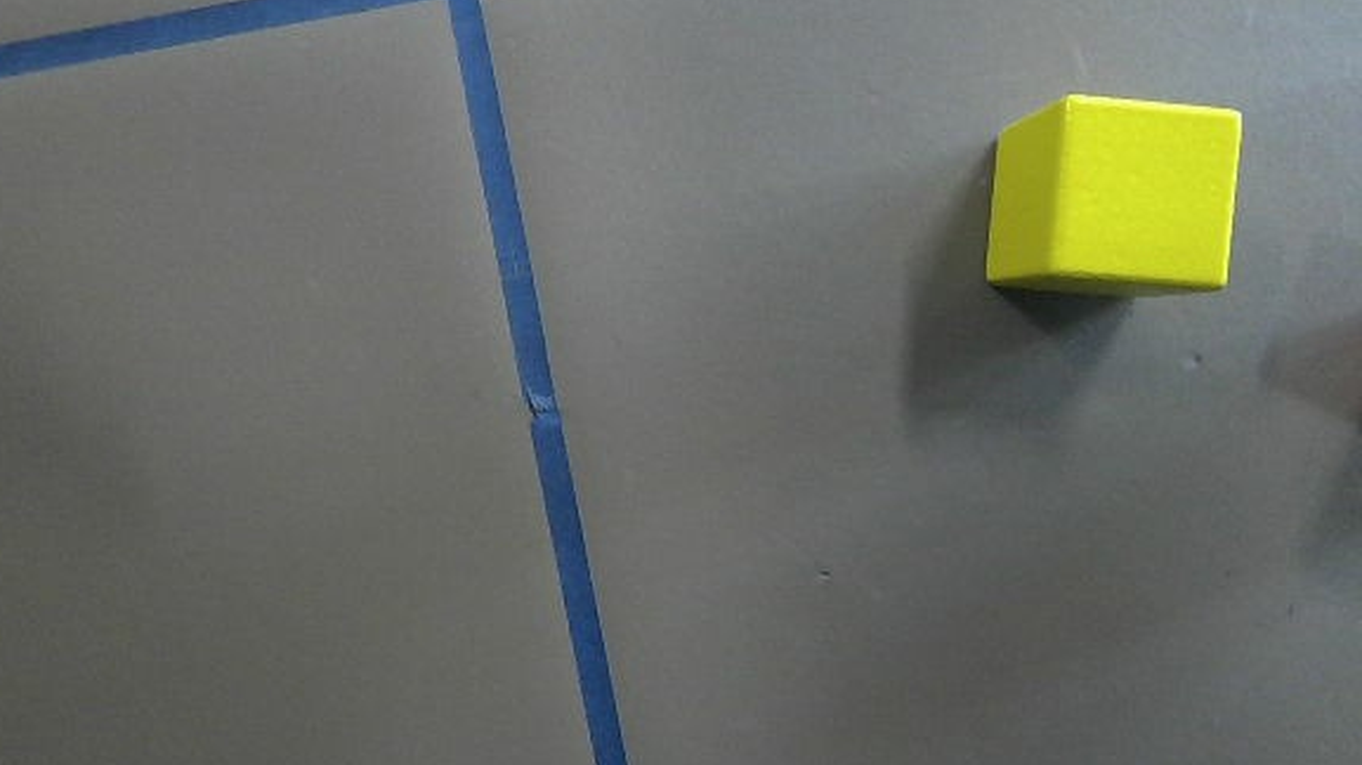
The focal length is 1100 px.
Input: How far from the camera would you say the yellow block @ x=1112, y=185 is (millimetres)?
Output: Looks like 296 millimetres.
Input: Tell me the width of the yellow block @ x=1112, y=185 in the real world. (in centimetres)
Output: Close to 6.5 centimetres.
